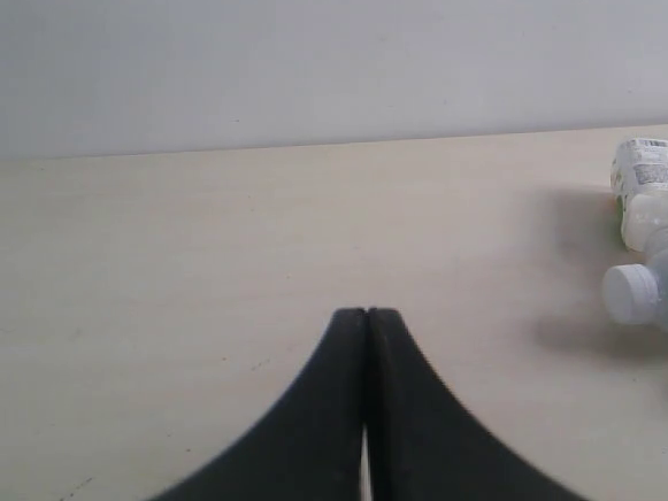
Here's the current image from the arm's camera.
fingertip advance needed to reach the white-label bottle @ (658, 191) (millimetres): 342
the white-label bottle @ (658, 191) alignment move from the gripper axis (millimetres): right by 239, then down by 87
